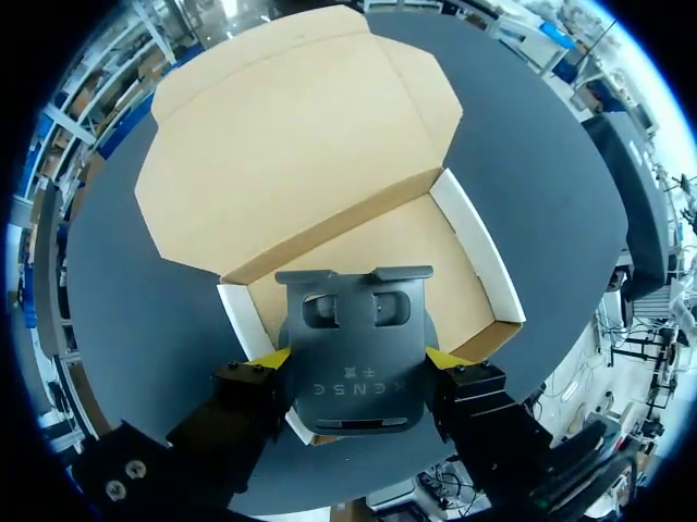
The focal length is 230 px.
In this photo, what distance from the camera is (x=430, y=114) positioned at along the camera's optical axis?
0.14m

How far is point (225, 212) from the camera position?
13.8cm

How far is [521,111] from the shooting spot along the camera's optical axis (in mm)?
224

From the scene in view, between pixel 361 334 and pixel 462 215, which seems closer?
pixel 361 334

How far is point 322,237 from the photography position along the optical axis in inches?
7.17

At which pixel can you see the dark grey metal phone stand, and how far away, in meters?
[354,375], 0.096 meters

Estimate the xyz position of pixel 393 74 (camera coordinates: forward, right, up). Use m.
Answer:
(0.129, 0.027, 0.152)

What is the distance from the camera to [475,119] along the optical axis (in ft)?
0.71

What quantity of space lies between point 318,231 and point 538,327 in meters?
0.25

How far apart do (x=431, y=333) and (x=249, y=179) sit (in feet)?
0.49

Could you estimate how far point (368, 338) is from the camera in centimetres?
9.7

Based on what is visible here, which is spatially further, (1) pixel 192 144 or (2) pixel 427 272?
(1) pixel 192 144

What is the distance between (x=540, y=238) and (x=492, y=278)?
0.11 m

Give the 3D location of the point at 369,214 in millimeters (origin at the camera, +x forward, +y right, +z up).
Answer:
(186, 9, 45)

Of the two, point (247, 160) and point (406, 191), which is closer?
point (247, 160)

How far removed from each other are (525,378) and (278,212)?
11.49 inches

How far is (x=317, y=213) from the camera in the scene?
155 millimetres

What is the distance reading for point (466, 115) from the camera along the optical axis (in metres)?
0.22
